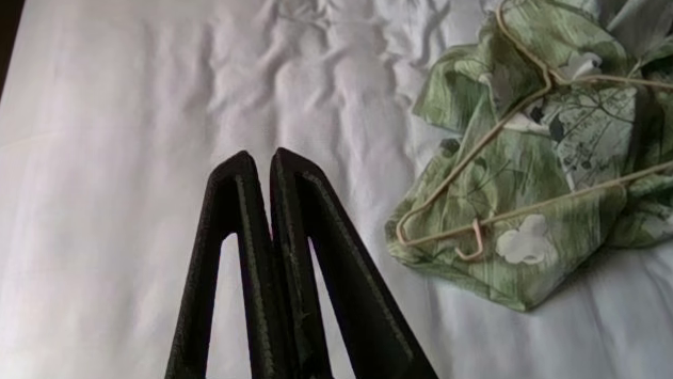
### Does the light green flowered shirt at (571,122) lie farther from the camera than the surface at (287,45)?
No.

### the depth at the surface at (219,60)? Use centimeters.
74.1 centimeters.

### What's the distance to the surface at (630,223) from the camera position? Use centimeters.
64.4 centimeters.

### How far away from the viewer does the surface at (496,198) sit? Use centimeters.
62.7 centimeters.

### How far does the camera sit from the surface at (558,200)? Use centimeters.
62.5 centimeters.

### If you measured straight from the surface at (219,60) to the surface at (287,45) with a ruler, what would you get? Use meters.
0.078 meters.

